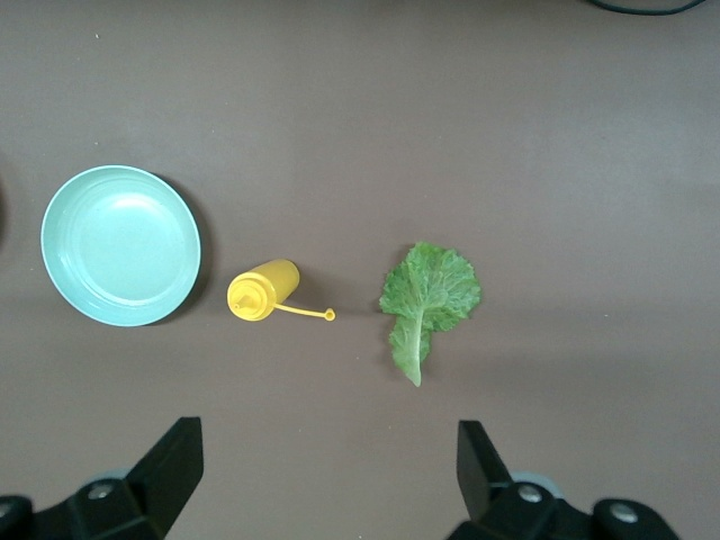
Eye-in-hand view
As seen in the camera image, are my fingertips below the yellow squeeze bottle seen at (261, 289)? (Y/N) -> Y.
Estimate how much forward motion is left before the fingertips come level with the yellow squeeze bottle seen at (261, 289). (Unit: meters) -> Around 0.247 meters forward.
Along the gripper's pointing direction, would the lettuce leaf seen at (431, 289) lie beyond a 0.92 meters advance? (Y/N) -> N
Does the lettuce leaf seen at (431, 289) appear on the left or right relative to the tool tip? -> Pretty sure it's right.
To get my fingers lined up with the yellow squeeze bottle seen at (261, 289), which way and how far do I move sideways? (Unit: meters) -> It's 0.081 meters to the left.
